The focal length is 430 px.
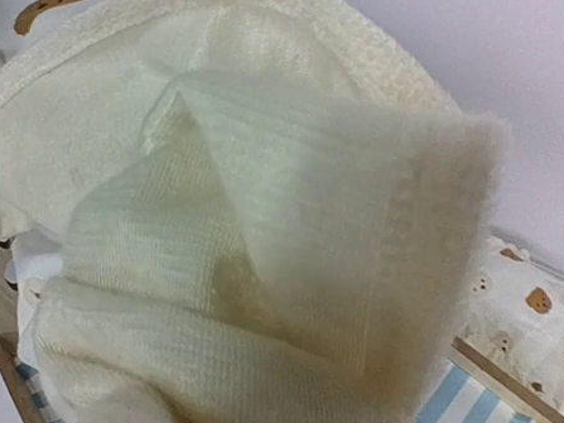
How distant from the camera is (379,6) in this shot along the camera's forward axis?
0.490 metres

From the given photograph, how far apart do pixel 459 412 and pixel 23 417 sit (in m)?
0.405

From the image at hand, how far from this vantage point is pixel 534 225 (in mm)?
552

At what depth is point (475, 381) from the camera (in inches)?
14.45

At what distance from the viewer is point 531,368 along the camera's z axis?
41.4 cm

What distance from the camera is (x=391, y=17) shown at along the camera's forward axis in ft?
1.603

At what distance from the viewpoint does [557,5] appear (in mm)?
359

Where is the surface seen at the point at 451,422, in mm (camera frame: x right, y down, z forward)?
(159, 192, 348)

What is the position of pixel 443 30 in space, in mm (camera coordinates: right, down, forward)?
(195, -210, 460)

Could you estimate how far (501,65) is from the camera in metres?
0.443

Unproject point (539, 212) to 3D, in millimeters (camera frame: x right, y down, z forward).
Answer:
(358, 4, 532)

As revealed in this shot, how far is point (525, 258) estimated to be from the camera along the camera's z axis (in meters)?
0.527

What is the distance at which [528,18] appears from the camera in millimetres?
388
